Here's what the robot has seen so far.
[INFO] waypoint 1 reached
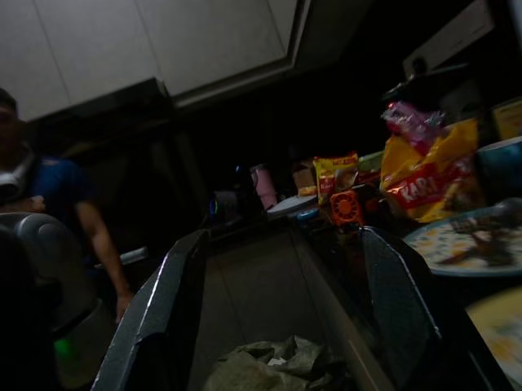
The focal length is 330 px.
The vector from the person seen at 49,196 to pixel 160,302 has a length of 109.0 centimetres.
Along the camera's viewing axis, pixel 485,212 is 42.9 centimetres out.
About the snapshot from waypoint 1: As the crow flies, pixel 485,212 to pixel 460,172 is 11.0 centimetres.
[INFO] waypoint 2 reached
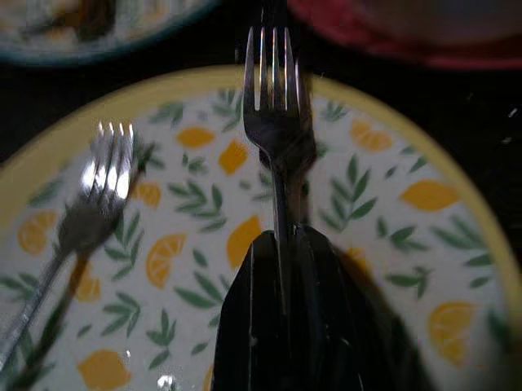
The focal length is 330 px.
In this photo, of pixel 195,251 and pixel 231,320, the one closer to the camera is pixel 231,320.
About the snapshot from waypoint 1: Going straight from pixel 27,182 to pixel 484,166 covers 112.6 centimetres.
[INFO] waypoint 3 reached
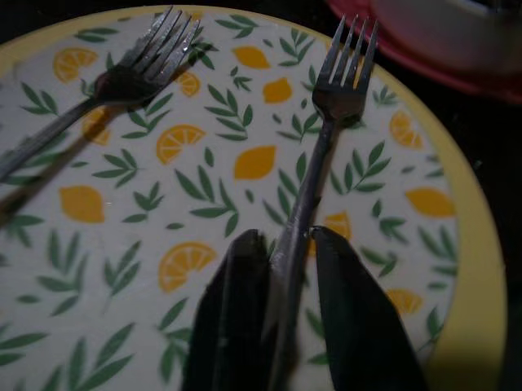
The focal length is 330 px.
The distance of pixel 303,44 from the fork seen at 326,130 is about 5.2 centimetres.
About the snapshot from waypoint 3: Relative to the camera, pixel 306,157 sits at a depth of 12.5 centimetres.
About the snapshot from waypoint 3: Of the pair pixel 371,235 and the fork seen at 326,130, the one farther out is the fork seen at 326,130.
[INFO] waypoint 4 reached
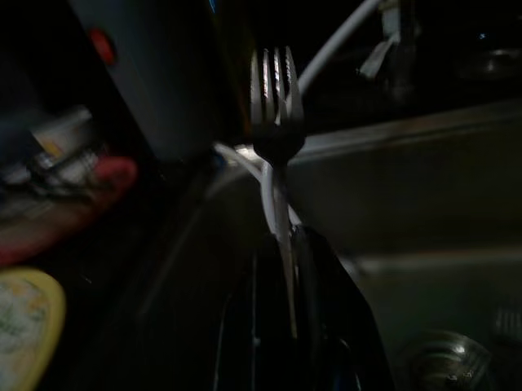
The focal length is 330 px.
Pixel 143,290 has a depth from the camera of 28.8 centimetres.
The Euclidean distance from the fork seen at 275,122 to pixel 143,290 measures 22.5 centimetres.
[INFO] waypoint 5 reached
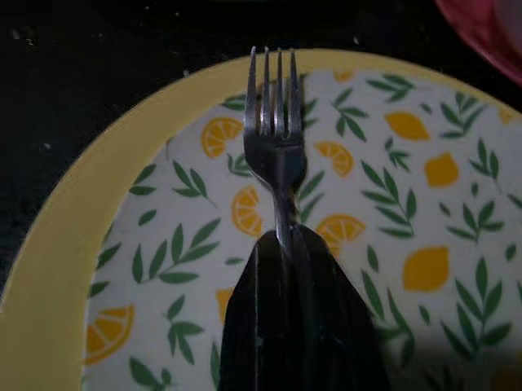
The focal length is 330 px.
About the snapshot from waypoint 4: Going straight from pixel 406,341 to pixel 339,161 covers 21.9 centimetres.
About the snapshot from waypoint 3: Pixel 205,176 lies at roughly 11.8 centimetres from the camera.
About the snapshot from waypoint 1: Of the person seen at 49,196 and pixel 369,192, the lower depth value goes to pixel 369,192.
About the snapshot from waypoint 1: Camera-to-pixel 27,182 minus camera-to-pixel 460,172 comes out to 43.9 centimetres.
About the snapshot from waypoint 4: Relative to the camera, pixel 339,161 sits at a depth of 36.5 centimetres.
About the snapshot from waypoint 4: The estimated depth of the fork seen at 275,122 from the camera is 12.9 centimetres.
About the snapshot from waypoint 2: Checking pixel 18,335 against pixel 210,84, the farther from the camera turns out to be pixel 210,84.
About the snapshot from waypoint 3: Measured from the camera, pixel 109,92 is 12.4 centimetres away.
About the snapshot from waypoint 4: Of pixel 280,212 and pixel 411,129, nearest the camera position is pixel 280,212.
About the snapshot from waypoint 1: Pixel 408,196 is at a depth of 55.2 centimetres.
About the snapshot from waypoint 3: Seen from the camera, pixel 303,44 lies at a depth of 15.7 centimetres.
